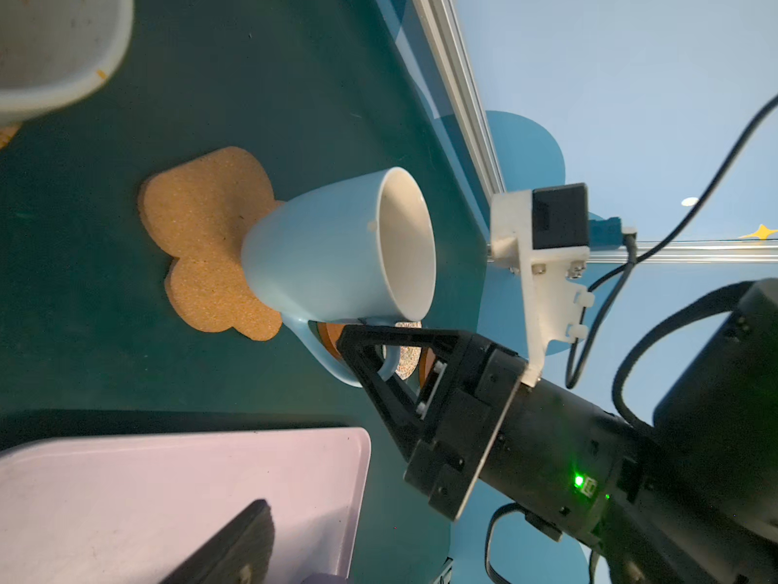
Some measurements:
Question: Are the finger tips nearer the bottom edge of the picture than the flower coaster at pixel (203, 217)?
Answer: Yes

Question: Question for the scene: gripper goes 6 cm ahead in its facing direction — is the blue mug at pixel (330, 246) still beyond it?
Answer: Yes

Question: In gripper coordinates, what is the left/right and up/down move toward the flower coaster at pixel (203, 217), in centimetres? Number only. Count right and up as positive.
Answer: -14.3, 5.0

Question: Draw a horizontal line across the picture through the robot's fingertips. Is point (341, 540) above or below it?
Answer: Below

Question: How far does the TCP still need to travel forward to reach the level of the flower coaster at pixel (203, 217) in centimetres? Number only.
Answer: 14.9

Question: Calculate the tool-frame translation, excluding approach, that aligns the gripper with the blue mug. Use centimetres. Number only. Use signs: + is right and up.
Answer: -5.2, 4.5

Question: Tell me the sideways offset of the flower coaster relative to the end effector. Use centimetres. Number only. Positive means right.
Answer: -14.3

